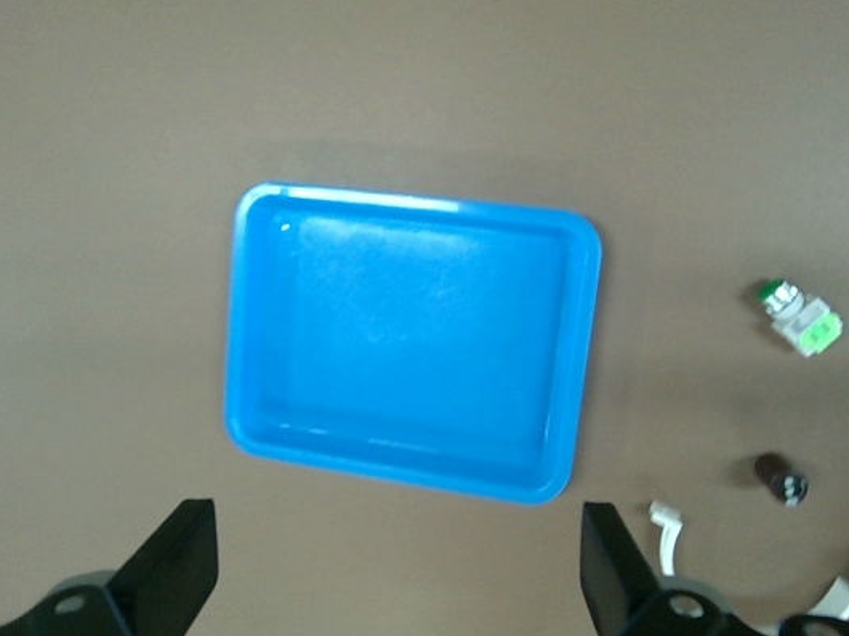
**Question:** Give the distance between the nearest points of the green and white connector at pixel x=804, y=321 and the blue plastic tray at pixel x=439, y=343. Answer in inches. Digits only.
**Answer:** 5.1

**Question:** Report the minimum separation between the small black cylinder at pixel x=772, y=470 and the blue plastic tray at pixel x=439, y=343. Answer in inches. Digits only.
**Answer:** 6.2

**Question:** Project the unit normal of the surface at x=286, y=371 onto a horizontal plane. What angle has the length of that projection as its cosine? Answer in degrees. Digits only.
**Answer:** 89

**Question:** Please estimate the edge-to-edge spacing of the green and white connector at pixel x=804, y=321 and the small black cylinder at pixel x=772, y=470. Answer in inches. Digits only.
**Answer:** 3.6

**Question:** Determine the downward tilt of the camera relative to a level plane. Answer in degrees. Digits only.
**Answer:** 76

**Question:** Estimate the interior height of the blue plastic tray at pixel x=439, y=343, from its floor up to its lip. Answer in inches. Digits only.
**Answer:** 1.1

